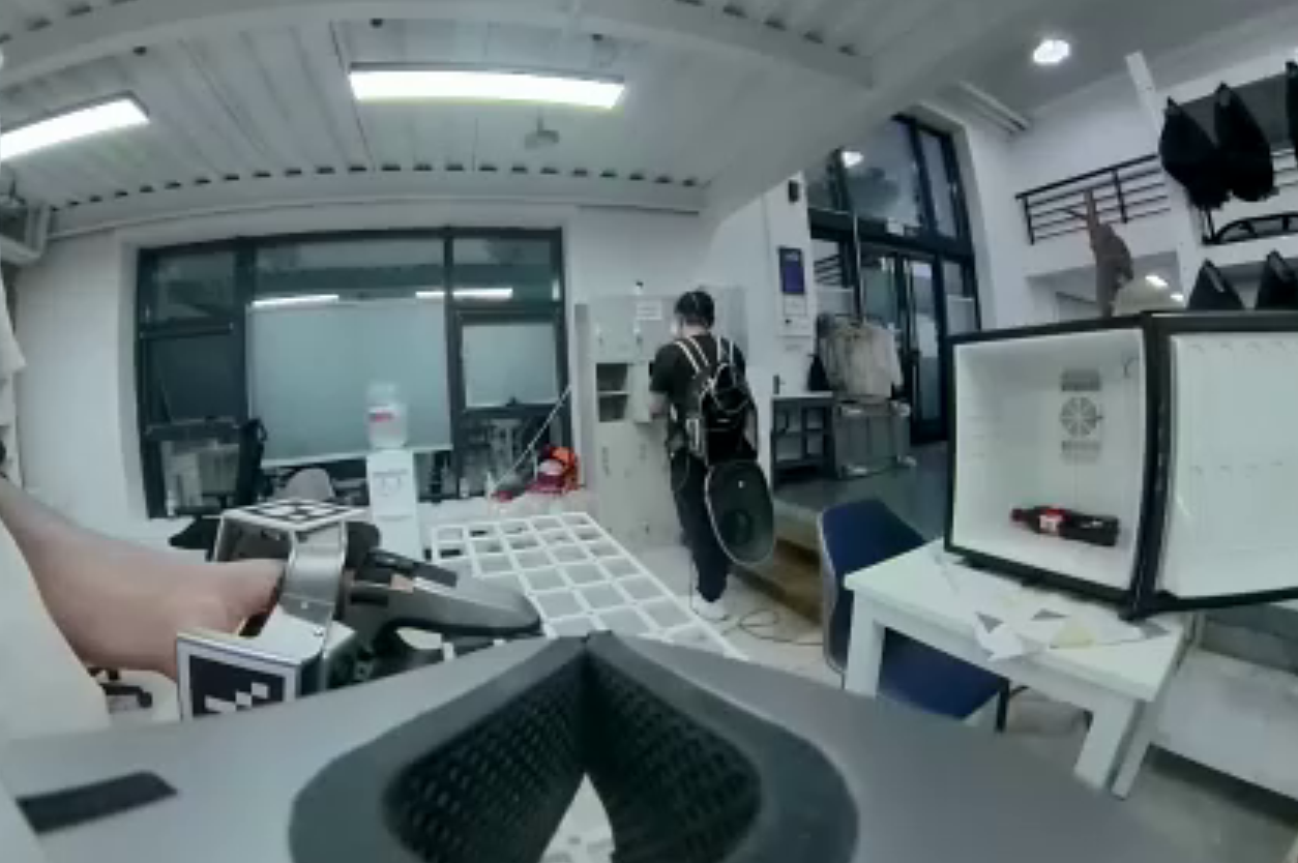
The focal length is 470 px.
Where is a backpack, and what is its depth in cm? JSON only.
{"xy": [697, 398], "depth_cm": 197.9}
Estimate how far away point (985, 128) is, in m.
4.442
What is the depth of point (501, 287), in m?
3.561
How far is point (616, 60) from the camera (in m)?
2.015
